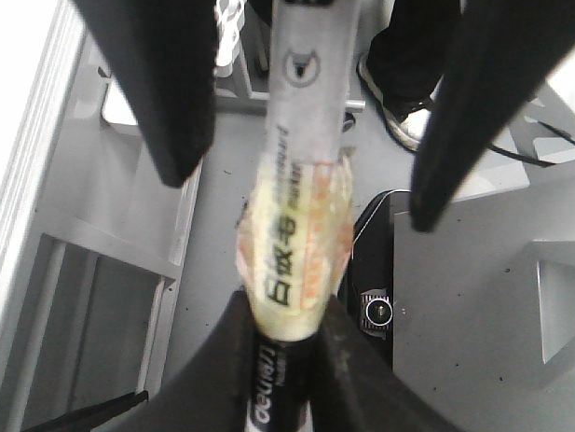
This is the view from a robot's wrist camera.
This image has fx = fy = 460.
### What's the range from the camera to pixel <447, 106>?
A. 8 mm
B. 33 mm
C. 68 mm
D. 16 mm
C

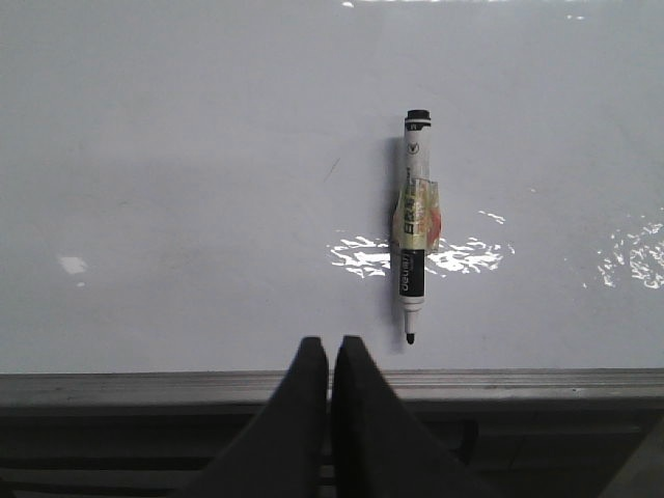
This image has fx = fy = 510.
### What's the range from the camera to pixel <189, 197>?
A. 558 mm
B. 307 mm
B

